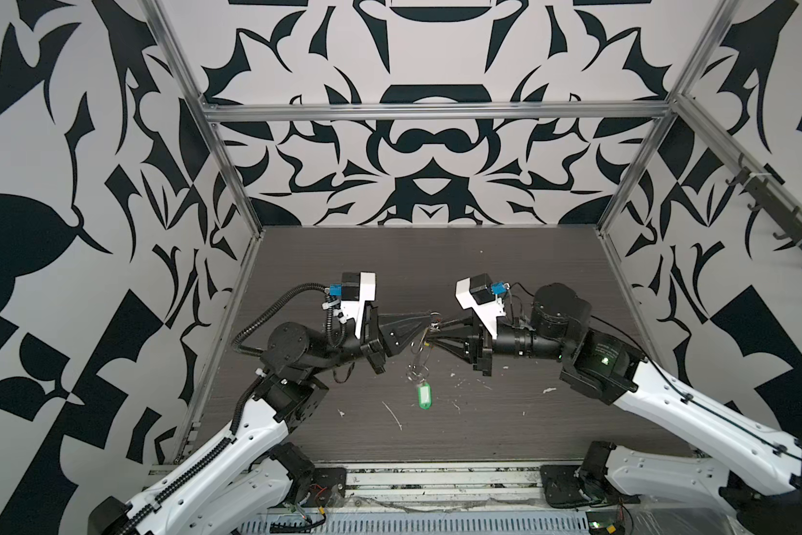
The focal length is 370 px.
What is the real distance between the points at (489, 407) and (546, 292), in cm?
48.9
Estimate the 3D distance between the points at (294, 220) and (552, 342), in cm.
99.7
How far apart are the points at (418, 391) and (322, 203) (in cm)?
76.3
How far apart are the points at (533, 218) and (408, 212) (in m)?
0.431
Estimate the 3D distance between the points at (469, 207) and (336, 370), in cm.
79.8
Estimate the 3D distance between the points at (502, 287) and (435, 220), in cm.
79.3
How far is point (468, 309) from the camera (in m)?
0.497
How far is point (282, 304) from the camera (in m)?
0.447
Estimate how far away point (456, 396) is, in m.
0.876
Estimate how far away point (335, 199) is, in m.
1.187
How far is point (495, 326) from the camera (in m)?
0.528
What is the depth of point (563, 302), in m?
0.462
